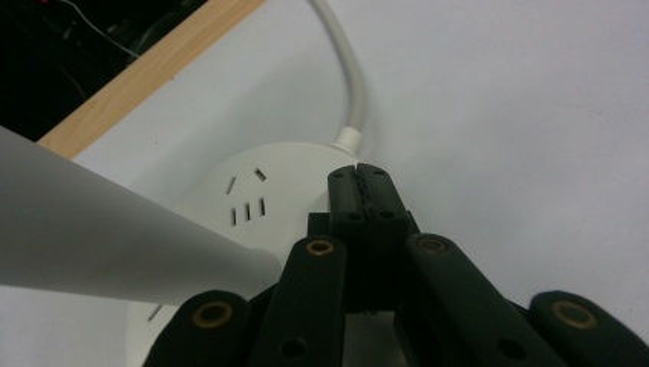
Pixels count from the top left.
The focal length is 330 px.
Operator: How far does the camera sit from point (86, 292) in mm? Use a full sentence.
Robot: Point (86, 292) sits 67mm from the camera.
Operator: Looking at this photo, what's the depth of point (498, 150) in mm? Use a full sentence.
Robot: Point (498, 150) appears at a camera distance of 131mm.
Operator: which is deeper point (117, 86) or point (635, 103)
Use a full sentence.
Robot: Ranking point (117, 86) and point (635, 103) by depth, the farther comes out as point (117, 86).
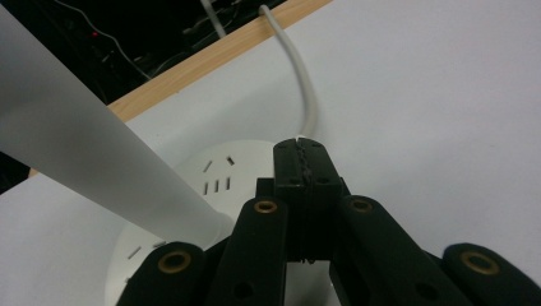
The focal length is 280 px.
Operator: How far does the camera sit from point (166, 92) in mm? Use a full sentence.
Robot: Point (166, 92) sits 313mm from the camera.
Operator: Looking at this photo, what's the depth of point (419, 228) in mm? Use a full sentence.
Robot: Point (419, 228) appears at a camera distance of 124mm.
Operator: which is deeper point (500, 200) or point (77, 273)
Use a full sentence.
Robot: Ranking point (500, 200) and point (77, 273) by depth, the farther comes out as point (77, 273).
